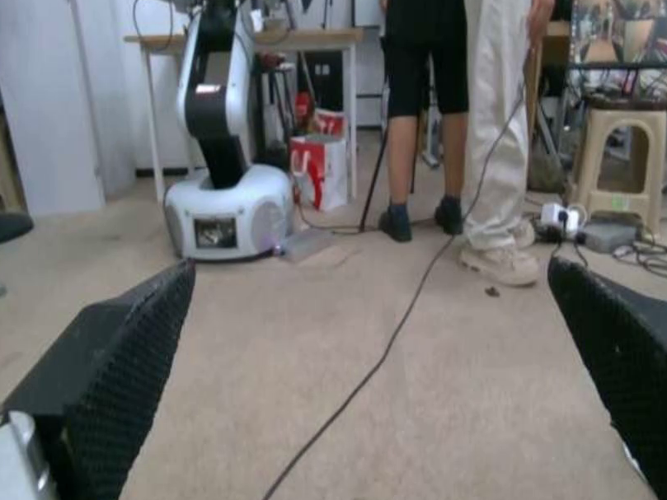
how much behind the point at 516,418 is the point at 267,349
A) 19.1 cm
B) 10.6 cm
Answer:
A)
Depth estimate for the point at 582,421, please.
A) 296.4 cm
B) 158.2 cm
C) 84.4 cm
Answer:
C)
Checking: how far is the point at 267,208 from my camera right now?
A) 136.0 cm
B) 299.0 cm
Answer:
A)
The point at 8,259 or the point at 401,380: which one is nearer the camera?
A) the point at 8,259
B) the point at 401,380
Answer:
B)
